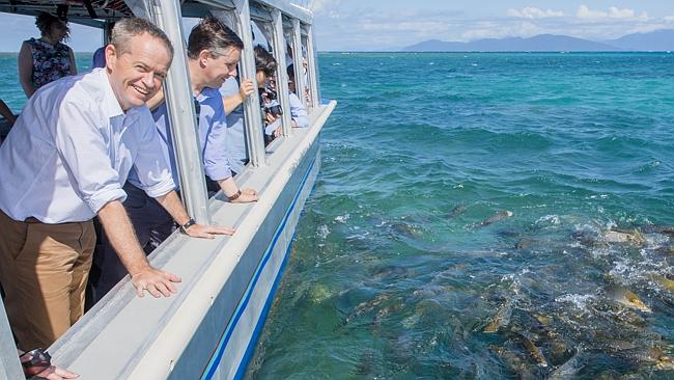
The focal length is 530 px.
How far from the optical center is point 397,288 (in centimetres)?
625

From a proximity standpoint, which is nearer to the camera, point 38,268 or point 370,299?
point 38,268

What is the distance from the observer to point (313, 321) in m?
5.51

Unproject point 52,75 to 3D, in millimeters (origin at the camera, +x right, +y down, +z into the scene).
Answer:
(-2996, -1206, 5594)

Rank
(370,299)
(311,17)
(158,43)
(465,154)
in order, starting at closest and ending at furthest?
(158,43)
(370,299)
(311,17)
(465,154)

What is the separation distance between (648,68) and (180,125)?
73612 mm

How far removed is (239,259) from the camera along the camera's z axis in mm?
3490

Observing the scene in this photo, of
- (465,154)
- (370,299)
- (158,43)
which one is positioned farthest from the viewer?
(465,154)

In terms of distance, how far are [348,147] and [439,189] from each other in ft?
14.7

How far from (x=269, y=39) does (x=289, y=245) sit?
2.62 meters

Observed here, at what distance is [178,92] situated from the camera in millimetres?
3488

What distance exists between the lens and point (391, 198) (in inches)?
391

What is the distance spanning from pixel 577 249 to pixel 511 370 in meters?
3.17

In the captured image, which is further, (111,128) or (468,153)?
(468,153)

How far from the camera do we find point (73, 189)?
2.54 m

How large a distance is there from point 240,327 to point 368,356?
1439 millimetres

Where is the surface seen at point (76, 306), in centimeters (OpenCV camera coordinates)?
(-142, 64, 290)

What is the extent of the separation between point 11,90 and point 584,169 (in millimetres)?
11185

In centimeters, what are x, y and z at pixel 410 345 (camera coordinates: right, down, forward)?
(70, 149, 510)

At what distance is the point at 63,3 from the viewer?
18.0ft

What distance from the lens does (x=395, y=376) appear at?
15.2ft

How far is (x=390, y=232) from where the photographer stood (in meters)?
8.08

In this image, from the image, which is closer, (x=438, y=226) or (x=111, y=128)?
(x=111, y=128)
